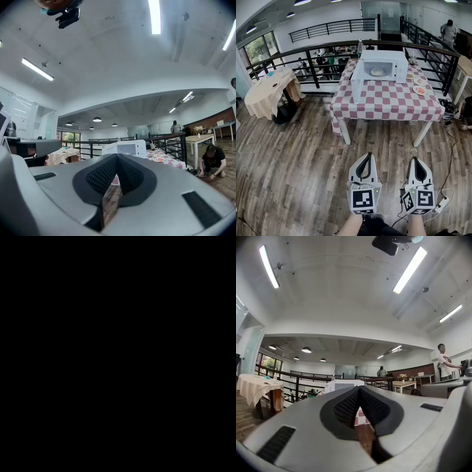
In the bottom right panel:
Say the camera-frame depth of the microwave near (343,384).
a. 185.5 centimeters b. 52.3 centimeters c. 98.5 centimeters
c. 98.5 centimeters
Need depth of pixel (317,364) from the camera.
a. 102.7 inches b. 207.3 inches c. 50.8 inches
b. 207.3 inches
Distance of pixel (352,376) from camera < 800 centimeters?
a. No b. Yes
b. Yes
